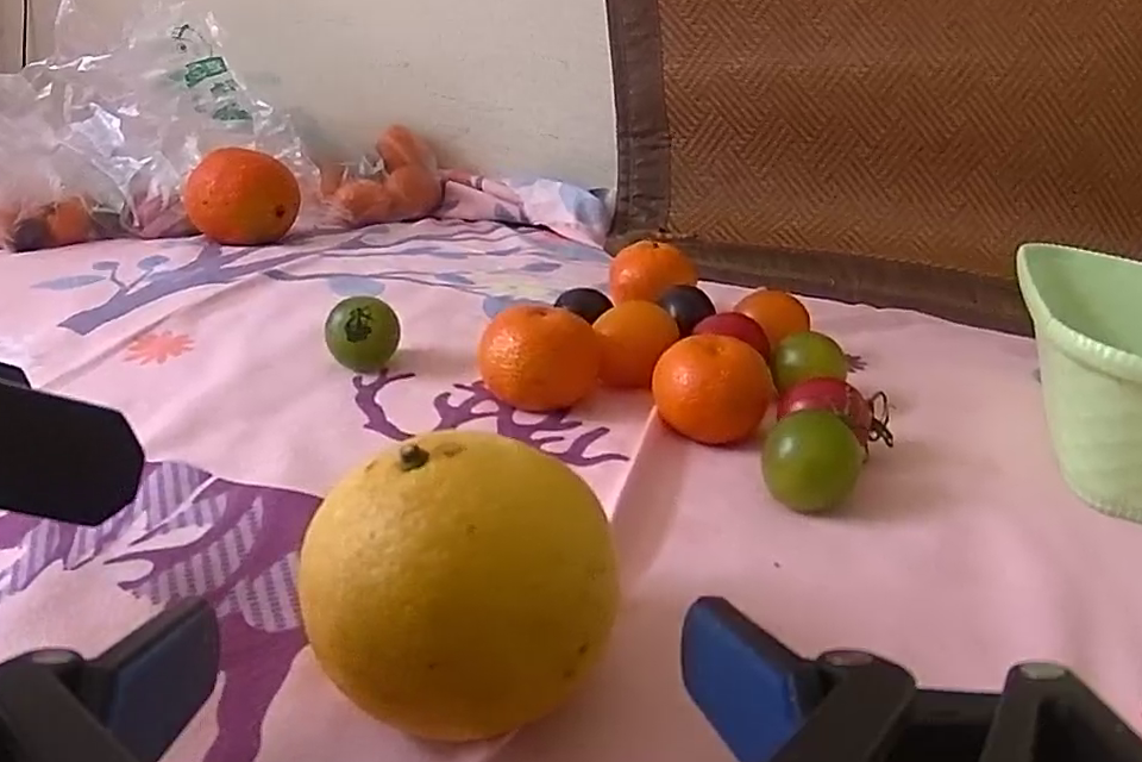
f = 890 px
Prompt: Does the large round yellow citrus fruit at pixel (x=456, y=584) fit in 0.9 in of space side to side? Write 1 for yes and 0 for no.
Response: 0

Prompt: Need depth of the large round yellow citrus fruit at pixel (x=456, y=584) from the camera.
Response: 0.146 m.

